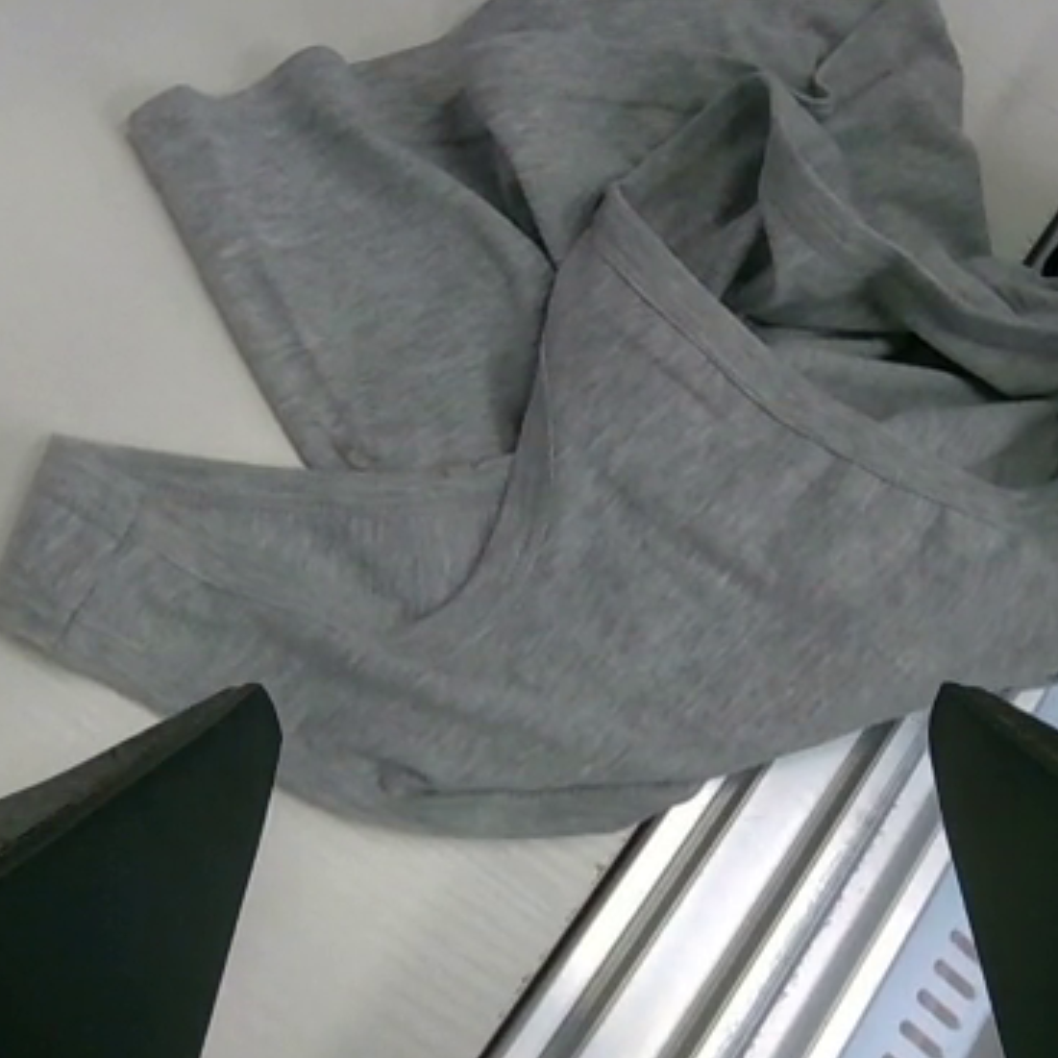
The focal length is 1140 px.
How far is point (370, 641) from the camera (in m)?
0.309
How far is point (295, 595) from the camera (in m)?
0.310
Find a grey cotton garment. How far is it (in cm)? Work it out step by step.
Location: (693, 430)
Edge pixels: (436, 44), (699, 783)
Size in pixels = sqrt((699 - 436)^2 + (783 - 44)^2) = 784 px
Actual size ≈ 24.0 cm
Depth = focal length * actual size / size in pixels = 1140 * 24.0 / 784 = 34.9 cm
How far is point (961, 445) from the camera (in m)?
0.336
